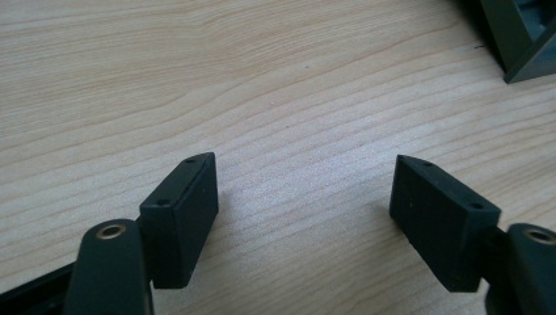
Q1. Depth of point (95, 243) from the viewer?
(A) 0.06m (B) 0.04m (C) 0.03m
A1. (A) 0.06m

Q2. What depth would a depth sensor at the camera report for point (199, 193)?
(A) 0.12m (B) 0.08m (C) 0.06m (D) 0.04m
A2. (B) 0.08m

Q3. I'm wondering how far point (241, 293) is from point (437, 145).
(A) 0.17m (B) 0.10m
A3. (B) 0.10m

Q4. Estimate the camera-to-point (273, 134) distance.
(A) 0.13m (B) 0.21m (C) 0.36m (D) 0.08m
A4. (A) 0.13m

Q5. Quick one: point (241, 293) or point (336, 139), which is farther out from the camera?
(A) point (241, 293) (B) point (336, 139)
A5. (B) point (336, 139)

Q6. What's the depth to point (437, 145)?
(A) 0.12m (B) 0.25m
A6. (A) 0.12m

